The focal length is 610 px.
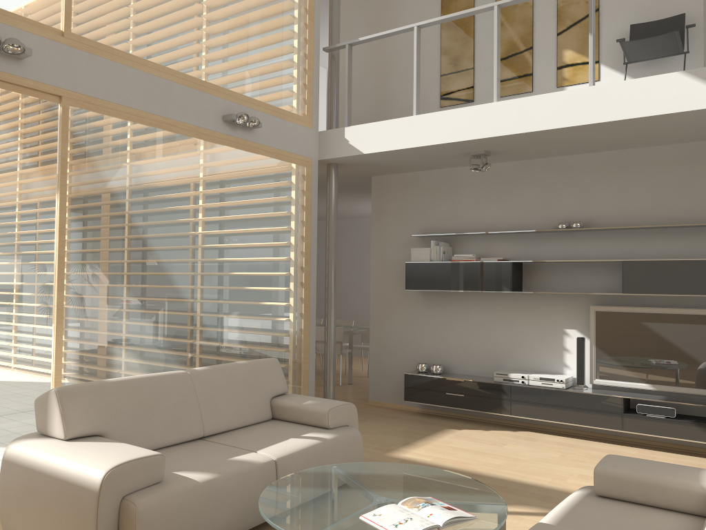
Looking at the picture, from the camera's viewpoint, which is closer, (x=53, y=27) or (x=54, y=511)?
(x=54, y=511)

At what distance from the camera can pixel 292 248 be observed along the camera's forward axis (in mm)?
6038

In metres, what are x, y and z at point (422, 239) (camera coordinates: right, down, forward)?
(0.79, -0.29, 6.89)

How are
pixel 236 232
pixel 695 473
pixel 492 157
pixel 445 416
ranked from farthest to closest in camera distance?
1. pixel 445 416
2. pixel 492 157
3. pixel 236 232
4. pixel 695 473

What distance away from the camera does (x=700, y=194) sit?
5.33 meters

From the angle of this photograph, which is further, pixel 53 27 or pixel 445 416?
pixel 445 416

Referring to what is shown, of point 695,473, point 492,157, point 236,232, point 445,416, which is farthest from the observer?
point 445,416

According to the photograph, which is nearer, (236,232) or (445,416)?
(236,232)

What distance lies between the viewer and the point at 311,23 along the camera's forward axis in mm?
6309

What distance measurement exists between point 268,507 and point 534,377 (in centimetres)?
367

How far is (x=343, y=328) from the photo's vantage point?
8.51 meters

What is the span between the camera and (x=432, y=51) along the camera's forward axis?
689 cm

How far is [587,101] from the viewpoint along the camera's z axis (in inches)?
191

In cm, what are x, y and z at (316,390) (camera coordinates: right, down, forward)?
(-49, 166, 811)

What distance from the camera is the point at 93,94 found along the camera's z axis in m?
4.28

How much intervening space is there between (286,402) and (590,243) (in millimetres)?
3338

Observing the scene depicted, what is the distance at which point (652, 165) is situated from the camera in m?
5.56

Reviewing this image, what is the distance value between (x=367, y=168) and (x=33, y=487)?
4.67m

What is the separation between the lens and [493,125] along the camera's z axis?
528 cm

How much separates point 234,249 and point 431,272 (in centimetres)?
218

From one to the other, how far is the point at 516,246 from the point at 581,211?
28.2 inches

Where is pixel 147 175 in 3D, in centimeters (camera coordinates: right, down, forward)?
(-157, -68, 465)

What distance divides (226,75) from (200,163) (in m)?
0.85
